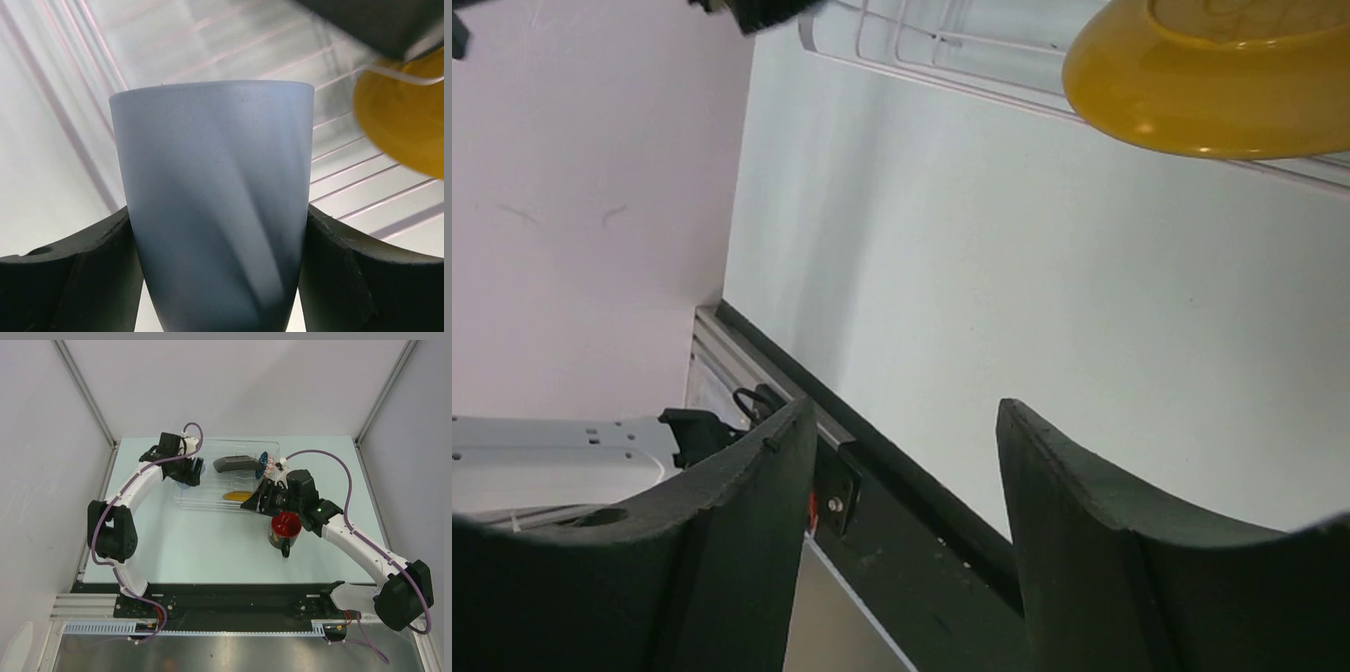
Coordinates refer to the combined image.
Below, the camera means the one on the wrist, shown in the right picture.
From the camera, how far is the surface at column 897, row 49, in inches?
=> 17.7 inches
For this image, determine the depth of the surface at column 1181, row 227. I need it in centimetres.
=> 28.9 centimetres
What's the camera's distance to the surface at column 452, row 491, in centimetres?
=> 37.2 centimetres
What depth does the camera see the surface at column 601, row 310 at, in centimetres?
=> 72.0 centimetres
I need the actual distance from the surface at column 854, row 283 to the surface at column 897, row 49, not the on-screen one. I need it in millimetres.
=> 193 millimetres
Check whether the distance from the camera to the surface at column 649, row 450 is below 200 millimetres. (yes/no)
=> no
